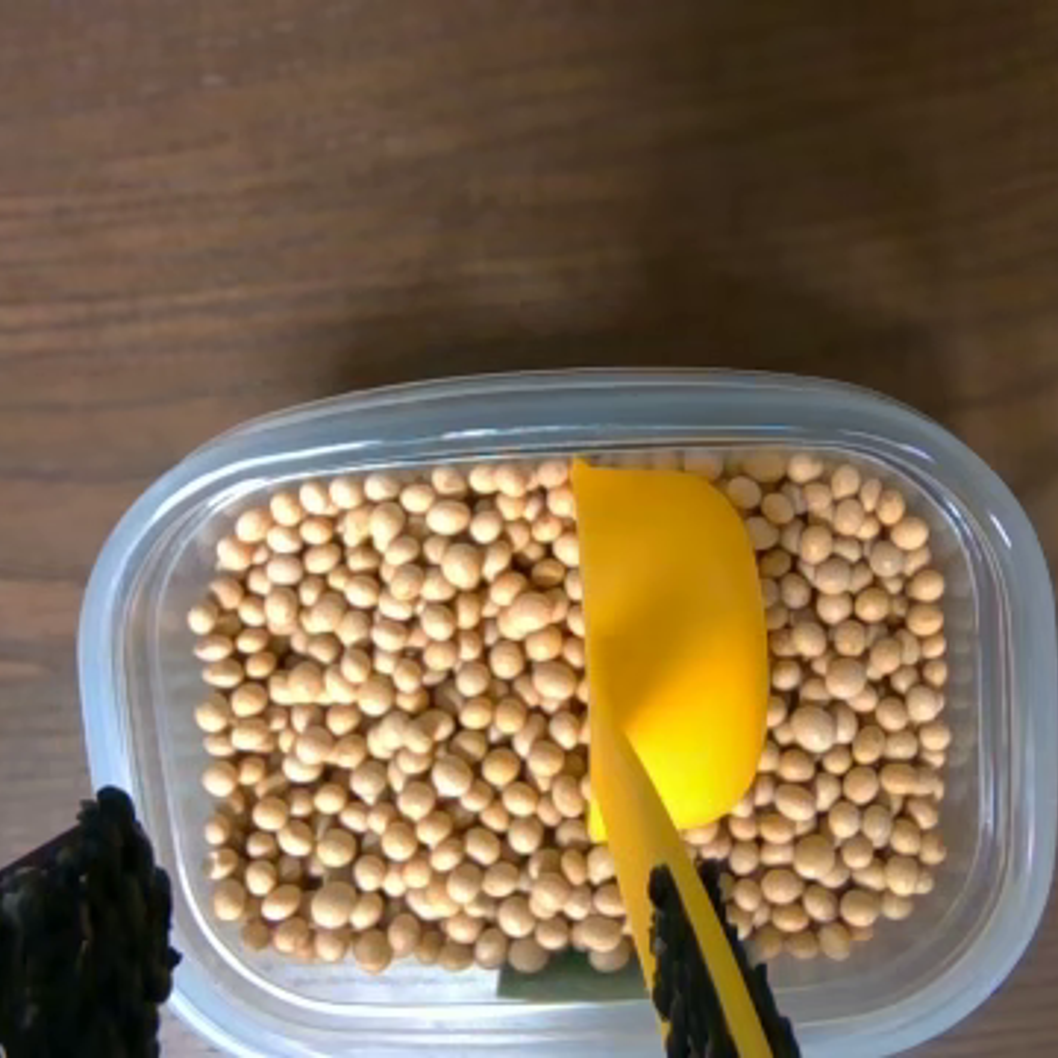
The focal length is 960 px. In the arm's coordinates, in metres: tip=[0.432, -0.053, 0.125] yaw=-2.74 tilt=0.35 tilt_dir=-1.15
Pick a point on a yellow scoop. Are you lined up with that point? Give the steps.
Yellow scoop: at (668, 568)
Where the gripper would land: (609, 726)
Error right in the picture ~ 0.009 m
Error up in the picture ~ 0.023 m
Picture right, in the arm's axes = (cos(yaw), sin(yaw)) = (cos(-2.74), sin(-2.74)) = (-0.920, -0.391)
Picture up, in the arm's axes = (-sin(yaw), cos(yaw)) = (0.391, -0.920)
Move = error right * picture right + error up * picture up = 0.009 * (-0.920, -0.391) + 0.023 * (0.391, -0.920) = (0.001, -0.025) m
Target = tip + move = (0.432, -0.053) + (0.001, -0.025) = (0.433, -0.078) m
Distance to move = sqrt(0.001**2 + (-0.025)**2) = 0.025 m
Lined up (within 0.02 m)? 0.025 >= 0.02, so no
